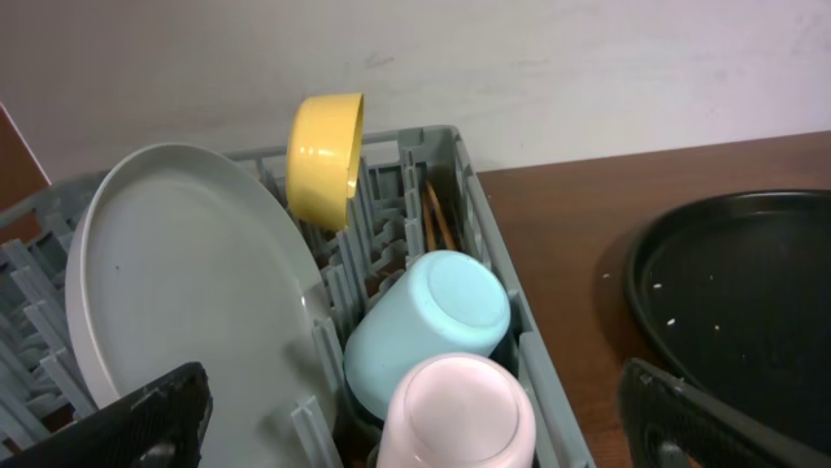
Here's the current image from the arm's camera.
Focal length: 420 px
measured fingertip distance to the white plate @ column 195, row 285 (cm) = 17.2
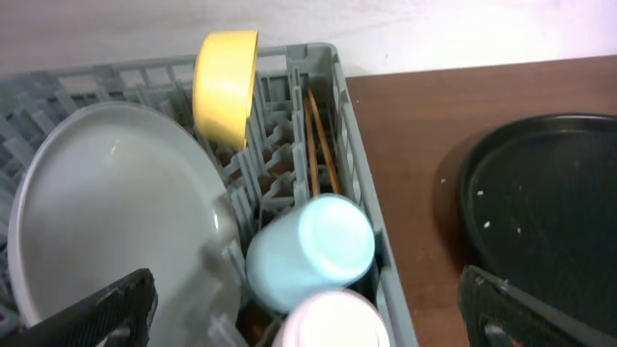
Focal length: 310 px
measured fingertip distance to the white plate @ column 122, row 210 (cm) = 16.4
